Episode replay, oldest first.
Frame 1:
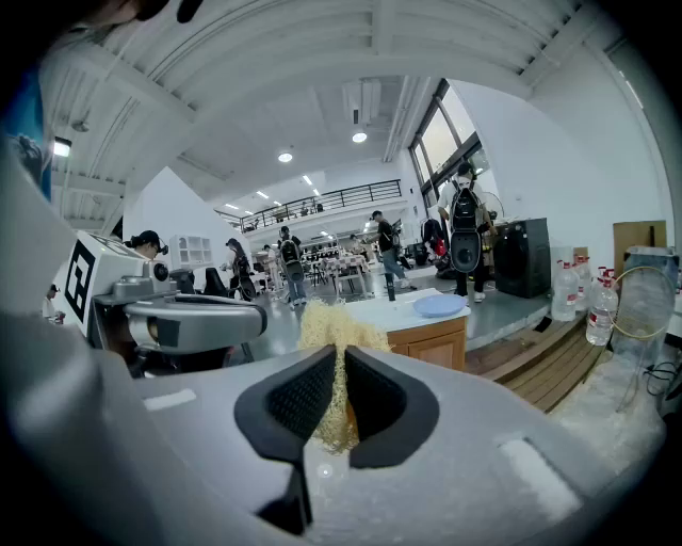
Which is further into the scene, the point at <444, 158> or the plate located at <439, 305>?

That's the point at <444, 158>.

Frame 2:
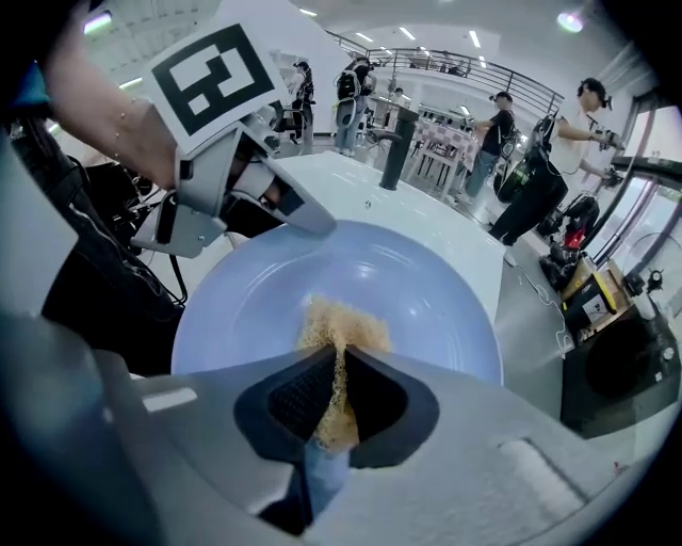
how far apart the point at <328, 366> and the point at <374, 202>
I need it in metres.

0.32 m or so.

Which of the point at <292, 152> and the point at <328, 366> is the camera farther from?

I think the point at <292, 152>.

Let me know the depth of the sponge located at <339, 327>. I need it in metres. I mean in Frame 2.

Maybe 0.11 m.

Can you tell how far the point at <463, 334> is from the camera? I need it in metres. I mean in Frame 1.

About 0.59 m.

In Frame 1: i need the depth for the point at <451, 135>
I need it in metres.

That's 2.58 m.

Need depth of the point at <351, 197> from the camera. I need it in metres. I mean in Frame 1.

That's 5.97 m.

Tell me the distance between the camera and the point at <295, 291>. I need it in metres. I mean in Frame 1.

Depth: 2.96 m.

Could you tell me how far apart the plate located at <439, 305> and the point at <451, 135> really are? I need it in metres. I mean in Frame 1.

Roughly 4.24 m in a straight line.

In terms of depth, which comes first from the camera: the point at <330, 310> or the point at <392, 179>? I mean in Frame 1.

The point at <330, 310>, I think.

